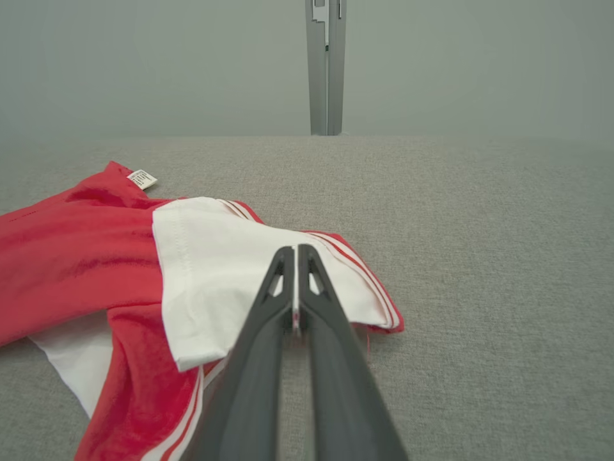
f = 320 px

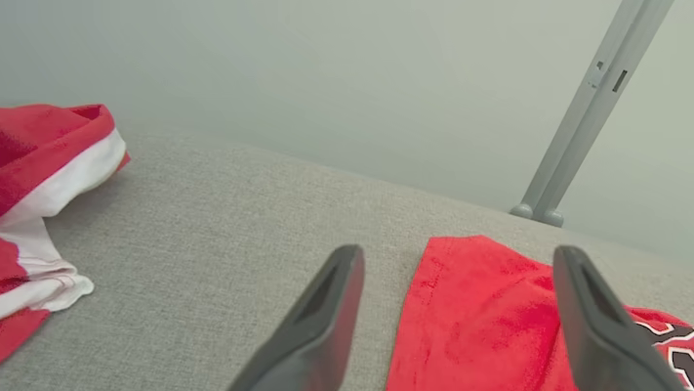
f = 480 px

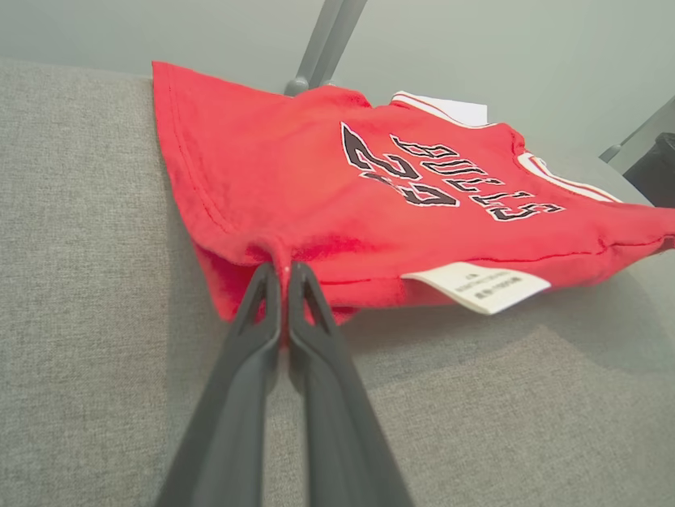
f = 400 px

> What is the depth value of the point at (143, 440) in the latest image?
around 148 millimetres
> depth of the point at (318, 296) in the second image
around 92 millimetres
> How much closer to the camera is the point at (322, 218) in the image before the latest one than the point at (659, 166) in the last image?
794 millimetres
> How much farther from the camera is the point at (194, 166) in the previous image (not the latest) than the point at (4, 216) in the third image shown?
244 millimetres
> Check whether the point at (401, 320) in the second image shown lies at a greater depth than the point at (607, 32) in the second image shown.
no
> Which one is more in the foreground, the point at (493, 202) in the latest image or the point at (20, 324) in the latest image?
the point at (20, 324) in the latest image
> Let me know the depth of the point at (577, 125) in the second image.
around 719 millimetres
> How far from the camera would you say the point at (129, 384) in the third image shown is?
around 157 millimetres
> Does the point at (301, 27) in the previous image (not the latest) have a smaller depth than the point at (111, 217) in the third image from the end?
no
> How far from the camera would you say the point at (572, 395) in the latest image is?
around 279 millimetres
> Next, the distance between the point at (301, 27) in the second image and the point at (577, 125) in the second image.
around 439 millimetres
